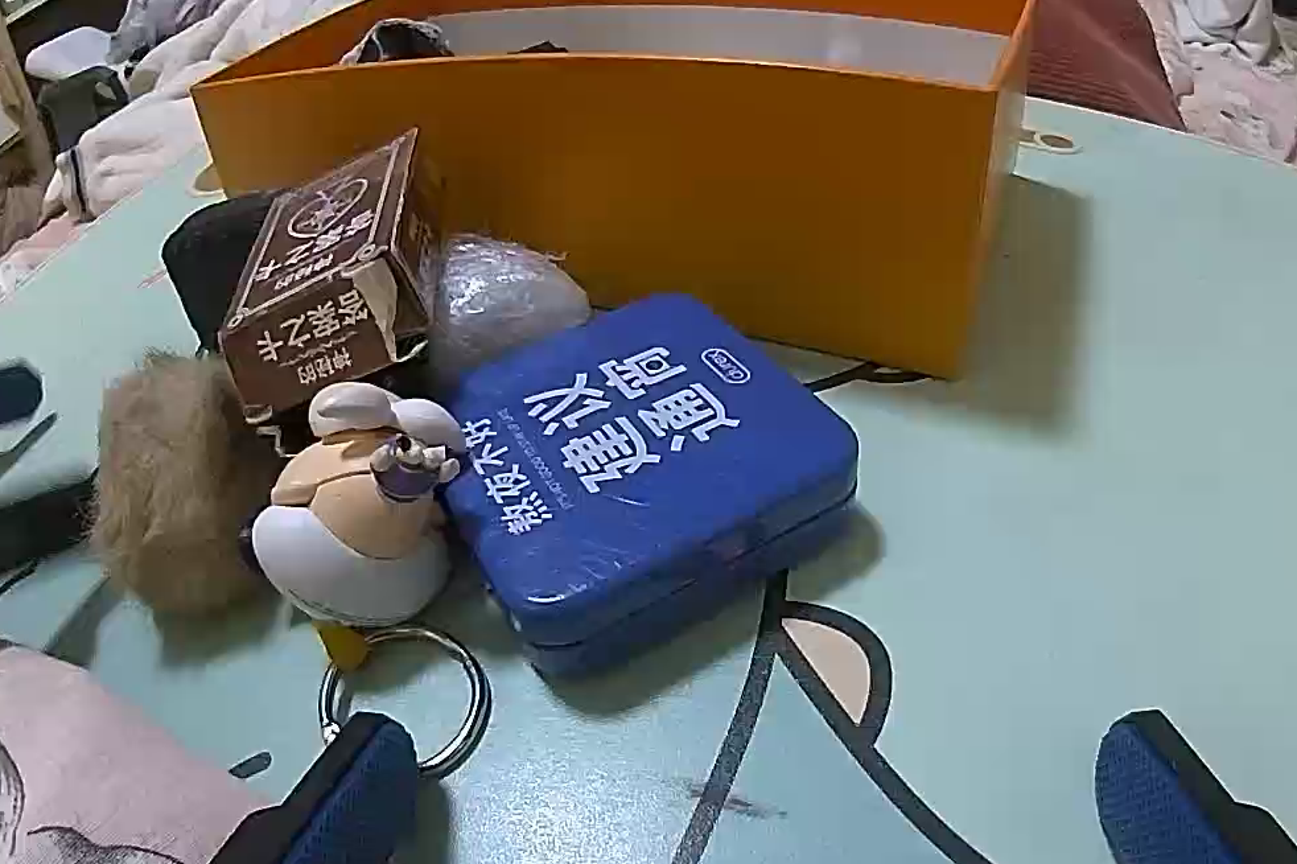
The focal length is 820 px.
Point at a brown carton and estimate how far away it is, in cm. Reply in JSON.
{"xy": [334, 272], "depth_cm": 12.9}
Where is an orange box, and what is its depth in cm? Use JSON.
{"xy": [651, 160], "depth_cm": 15.5}
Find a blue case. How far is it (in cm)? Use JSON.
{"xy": [645, 470], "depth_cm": 12.8}
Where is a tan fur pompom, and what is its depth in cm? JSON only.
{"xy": [176, 484], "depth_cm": 11.9}
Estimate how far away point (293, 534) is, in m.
0.114
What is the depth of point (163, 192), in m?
0.304
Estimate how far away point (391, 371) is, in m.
0.136
